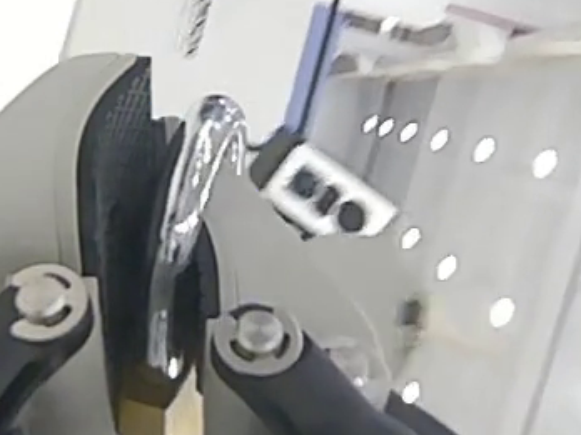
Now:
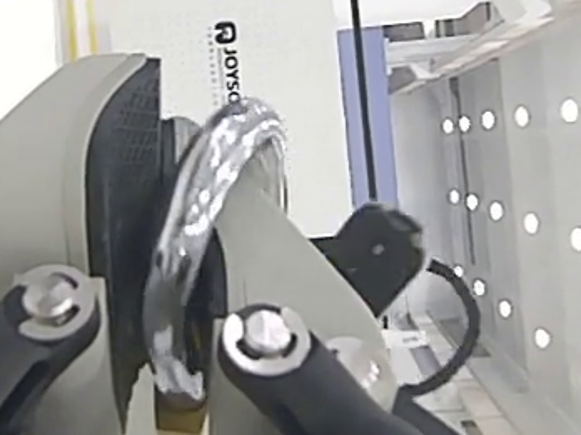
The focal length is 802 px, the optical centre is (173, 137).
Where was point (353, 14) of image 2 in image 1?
out of view
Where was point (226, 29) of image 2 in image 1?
out of view
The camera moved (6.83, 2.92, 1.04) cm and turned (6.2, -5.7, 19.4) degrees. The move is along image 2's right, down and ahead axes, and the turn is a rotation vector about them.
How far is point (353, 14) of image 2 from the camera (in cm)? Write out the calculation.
In image 1: out of view, so can't triangulate
Estimated depth ≈ 322.5 cm
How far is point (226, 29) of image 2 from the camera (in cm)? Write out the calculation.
In image 1: out of view, so can't triangulate
Estimated depth ≈ 328.3 cm
